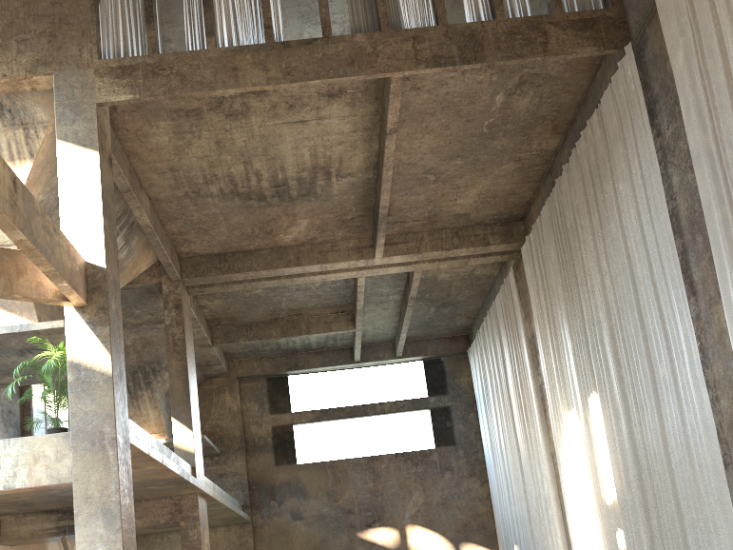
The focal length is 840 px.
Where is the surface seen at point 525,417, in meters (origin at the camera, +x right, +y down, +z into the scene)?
(3.99, 3.55, 20.75)

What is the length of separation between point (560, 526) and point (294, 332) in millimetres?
9835

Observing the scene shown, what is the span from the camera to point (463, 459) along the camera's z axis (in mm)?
27527

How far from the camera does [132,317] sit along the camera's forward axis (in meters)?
21.4

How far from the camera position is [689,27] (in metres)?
10.9

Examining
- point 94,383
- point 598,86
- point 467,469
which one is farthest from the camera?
point 467,469

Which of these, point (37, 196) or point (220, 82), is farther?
point (37, 196)

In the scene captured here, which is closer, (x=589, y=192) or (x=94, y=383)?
(x=94, y=383)

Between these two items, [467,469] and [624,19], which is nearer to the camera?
[624,19]

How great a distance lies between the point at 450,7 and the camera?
19.6m

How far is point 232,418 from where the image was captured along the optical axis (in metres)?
27.5

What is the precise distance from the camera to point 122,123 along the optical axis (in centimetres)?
1428

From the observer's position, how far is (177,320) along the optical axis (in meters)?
19.1

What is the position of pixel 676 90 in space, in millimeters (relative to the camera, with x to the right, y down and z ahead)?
(4150, -2421, 11801)

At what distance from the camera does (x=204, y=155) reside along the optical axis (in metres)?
15.6

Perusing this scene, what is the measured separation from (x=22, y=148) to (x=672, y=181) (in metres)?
9.73

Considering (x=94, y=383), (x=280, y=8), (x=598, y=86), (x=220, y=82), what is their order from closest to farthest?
(x=94, y=383) → (x=220, y=82) → (x=280, y=8) → (x=598, y=86)

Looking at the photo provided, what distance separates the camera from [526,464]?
2117 centimetres

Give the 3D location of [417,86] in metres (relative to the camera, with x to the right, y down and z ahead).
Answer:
(0.84, -3.06, 14.43)

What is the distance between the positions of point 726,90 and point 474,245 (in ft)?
33.3

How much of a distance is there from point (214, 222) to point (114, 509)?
341 inches

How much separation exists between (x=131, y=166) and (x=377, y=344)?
14.5 metres

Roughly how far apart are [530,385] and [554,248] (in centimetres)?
434
